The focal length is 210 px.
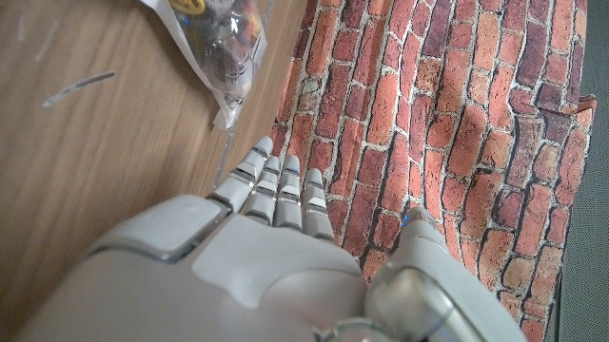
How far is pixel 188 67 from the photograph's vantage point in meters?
0.180

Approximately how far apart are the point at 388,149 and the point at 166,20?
1.642 feet

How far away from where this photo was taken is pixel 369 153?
541 mm

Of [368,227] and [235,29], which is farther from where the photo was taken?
[368,227]

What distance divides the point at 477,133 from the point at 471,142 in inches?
0.92

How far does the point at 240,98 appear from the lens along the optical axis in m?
0.215

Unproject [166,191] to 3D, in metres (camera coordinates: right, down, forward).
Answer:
(-0.128, 0.011, 0.192)

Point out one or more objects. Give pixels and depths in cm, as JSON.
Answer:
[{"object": "package", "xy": [218, 38], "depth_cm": 15.4}]

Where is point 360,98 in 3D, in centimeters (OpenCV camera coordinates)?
(13.6, -19.5, 55.5)

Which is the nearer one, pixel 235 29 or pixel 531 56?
pixel 235 29

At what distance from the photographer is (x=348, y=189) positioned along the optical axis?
54.8 cm

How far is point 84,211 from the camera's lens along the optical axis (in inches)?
4.77

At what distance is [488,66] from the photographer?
0.583m

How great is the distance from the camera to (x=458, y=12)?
2.026 ft

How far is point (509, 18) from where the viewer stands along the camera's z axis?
59.8 centimetres

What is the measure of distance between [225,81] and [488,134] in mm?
655

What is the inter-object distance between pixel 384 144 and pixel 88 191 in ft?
1.748

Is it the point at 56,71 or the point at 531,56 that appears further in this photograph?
the point at 531,56
